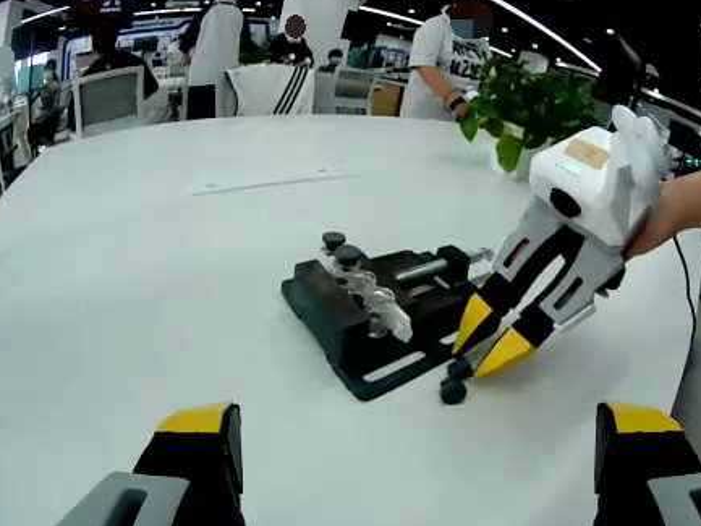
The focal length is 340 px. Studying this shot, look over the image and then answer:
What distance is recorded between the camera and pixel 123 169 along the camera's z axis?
1.861 ft

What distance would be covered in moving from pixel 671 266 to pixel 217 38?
2259mm

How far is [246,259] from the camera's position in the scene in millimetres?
354

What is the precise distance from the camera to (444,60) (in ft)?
4.186

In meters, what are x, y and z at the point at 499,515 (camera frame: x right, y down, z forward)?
(0.079, 0.149, 0.145)

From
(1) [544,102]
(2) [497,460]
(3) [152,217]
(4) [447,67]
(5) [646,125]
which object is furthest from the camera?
(4) [447,67]

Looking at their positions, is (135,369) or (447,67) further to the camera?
(447,67)

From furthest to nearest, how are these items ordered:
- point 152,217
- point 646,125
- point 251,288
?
1. point 152,217
2. point 251,288
3. point 646,125

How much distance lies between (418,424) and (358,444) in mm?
43

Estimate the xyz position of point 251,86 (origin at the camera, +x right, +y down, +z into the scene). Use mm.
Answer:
(-384, -631, 1097)

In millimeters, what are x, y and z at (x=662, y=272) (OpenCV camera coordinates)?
(594, 21, 454)

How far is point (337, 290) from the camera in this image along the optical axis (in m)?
0.248

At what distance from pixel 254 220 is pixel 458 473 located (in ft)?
1.205

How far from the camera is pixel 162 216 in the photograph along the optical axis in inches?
16.36

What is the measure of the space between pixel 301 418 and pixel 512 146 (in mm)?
658

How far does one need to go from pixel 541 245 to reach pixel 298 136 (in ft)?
2.374

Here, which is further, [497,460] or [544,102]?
[544,102]

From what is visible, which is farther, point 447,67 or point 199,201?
point 447,67

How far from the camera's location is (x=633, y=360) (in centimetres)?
25.9

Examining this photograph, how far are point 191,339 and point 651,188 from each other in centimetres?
32.9

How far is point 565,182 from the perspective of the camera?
15.6 centimetres

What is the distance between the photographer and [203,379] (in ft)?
0.714

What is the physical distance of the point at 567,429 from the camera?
196 millimetres
